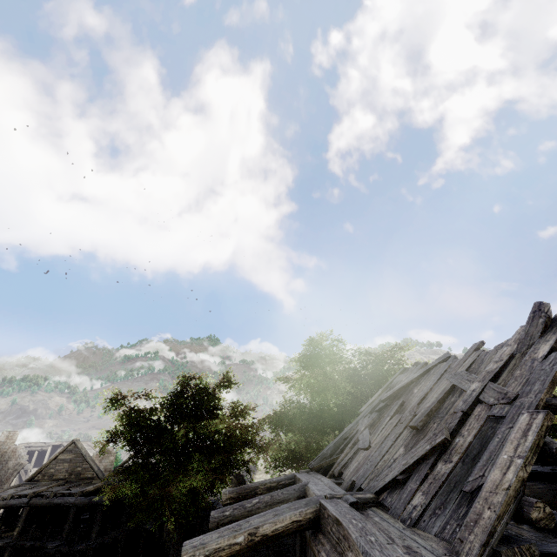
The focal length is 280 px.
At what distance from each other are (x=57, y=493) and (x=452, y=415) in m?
28.5

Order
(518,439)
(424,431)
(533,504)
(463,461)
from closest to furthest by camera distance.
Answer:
(533,504), (518,439), (463,461), (424,431)

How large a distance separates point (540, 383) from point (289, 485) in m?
7.55

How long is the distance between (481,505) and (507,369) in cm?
281

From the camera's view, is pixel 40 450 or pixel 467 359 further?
pixel 40 450

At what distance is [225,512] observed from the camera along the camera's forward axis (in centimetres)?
656

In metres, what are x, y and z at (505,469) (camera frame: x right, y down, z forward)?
(2.63, 2.22, 3.23)

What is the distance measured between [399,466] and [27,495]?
99.1 feet

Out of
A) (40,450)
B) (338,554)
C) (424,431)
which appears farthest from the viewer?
(40,450)

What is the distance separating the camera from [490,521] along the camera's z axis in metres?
2.90

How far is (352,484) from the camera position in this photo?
6.41m

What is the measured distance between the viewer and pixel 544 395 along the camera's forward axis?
150 inches

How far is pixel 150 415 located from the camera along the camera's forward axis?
1530 centimetres

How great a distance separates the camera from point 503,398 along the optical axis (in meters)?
4.37

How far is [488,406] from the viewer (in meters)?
4.57

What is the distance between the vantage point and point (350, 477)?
6.64 metres

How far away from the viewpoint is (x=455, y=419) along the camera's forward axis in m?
4.83

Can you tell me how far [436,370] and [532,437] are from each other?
191 inches

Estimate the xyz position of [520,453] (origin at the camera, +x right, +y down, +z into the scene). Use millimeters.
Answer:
(2798, 2024, 3215)

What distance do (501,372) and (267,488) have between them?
734 centimetres

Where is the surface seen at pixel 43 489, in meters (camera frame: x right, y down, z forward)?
(-18.24, 16.41, 21.66)

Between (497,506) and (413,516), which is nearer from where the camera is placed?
(497,506)

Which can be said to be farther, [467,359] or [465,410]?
[467,359]
